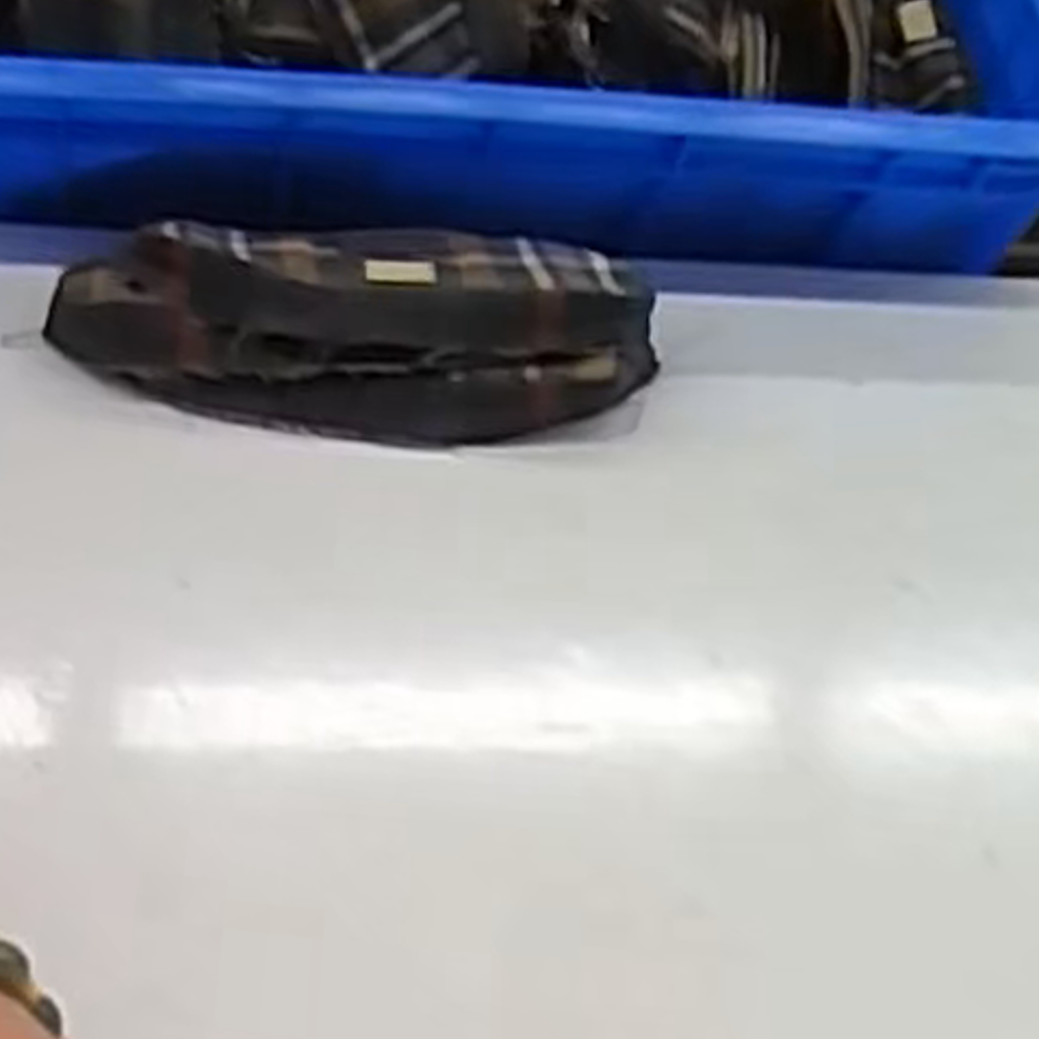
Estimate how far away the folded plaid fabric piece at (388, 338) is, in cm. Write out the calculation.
Opposite edges: (44, 330), (656, 350)
Real span ≈ 22.1 cm
Span in the image = √((656 - 44)² + (350 - 330)²) = 612 px
Focal length ≈ 1640 px
Distance from the camera = focal length · real span / span in the image = 1640 · 22.1 / 612 = 59.2 cm
